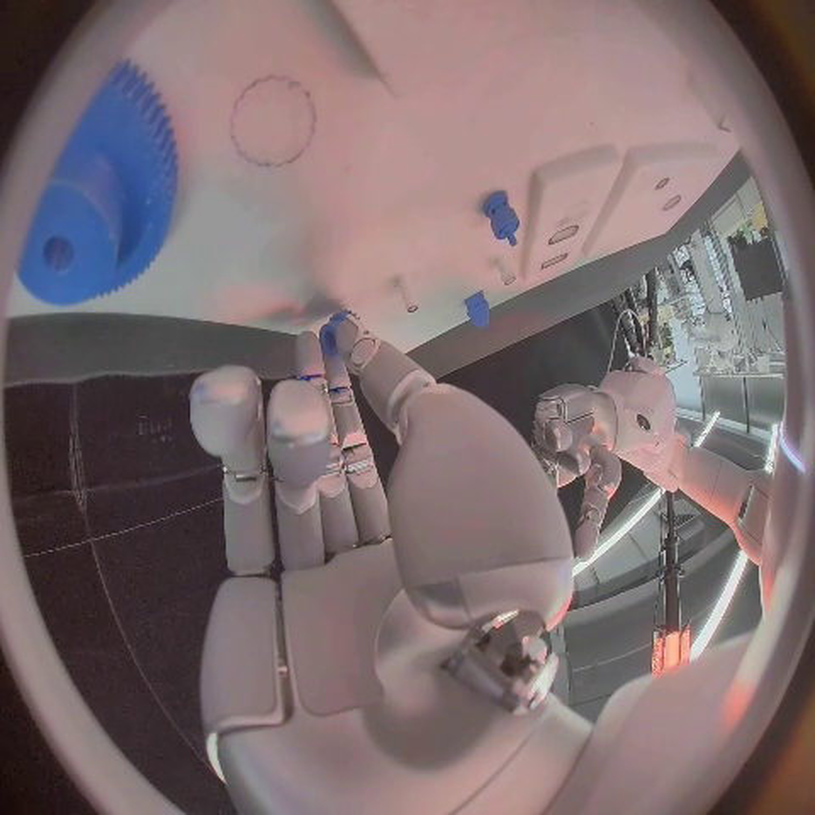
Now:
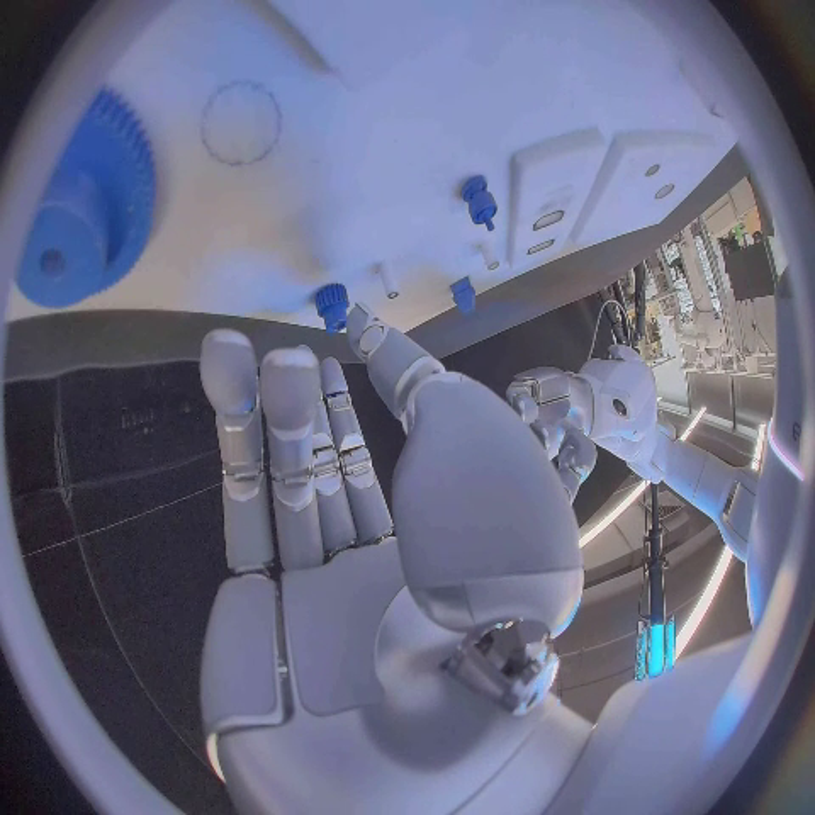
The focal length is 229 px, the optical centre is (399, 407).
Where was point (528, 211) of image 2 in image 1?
[545, 226]
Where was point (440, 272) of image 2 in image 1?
[457, 286]
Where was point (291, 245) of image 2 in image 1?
[310, 256]
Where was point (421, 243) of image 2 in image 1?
[440, 257]
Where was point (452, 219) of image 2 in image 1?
[471, 234]
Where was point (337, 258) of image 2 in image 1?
[355, 271]
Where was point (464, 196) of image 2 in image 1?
[486, 211]
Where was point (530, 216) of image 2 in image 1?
[546, 231]
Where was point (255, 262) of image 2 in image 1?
[273, 273]
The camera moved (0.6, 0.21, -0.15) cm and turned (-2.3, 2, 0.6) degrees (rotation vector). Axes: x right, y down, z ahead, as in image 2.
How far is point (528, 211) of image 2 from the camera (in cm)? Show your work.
Match in image 1: (545, 226)
Lens distortion: too large to triangulate
Depth ≈ 10.5 cm
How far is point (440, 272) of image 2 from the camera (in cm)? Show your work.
Match in image 1: (457, 286)
Lens distortion: too large to triangulate
Depth ≈ 17.4 cm
